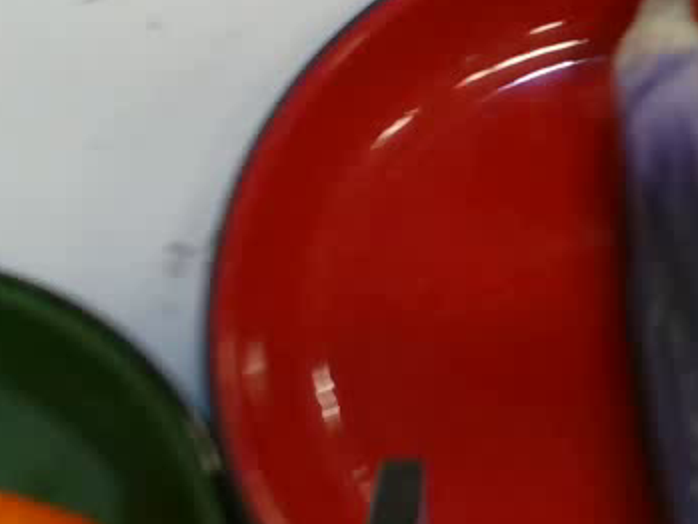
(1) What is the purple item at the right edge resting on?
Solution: It appears to be resting on the red plate.
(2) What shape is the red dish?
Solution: The red dish is round.
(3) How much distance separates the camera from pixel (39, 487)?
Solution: 0.344m
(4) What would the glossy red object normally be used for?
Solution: Holding or serving food
